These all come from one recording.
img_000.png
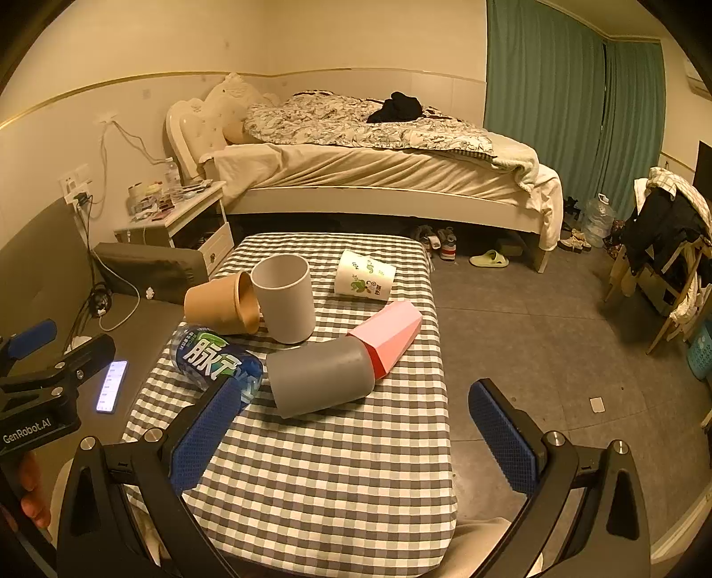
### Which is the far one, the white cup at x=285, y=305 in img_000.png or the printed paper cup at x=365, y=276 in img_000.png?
the printed paper cup

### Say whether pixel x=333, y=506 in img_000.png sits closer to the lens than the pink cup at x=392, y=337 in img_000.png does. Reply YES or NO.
YES

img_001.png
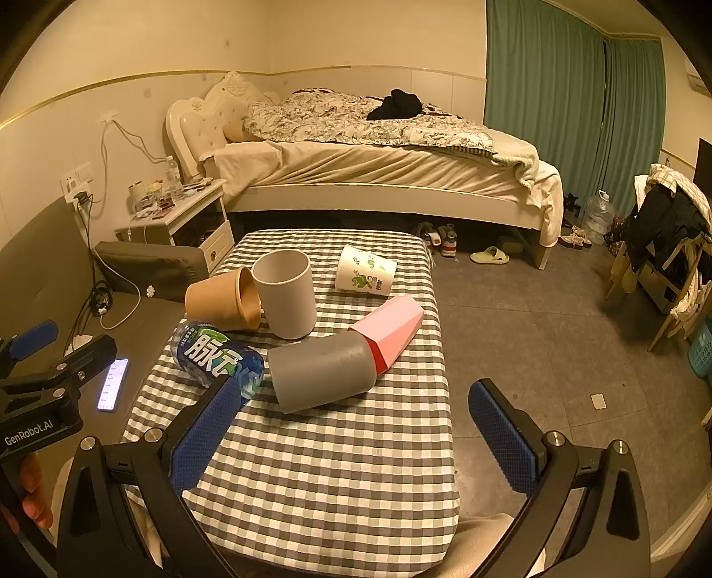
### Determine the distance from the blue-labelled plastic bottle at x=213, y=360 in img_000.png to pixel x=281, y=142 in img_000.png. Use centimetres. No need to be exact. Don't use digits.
one hundred thirty-six centimetres

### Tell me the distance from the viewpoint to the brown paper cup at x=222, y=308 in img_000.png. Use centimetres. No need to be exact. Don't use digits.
thirty-two centimetres

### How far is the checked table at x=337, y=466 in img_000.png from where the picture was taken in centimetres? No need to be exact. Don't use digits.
twenty-three centimetres

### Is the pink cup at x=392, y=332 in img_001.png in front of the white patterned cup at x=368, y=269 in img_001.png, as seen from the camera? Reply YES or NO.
YES

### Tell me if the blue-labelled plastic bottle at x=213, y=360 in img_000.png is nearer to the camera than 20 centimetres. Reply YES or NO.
NO

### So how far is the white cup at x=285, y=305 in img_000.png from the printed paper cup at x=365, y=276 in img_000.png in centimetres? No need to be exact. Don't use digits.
thirteen centimetres

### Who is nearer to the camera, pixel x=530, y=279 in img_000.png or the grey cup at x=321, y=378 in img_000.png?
the grey cup at x=321, y=378 in img_000.png

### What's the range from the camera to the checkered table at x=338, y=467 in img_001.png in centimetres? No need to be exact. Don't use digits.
twenty-three centimetres

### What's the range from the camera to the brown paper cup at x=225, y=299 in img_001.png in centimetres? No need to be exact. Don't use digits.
thirty-two centimetres

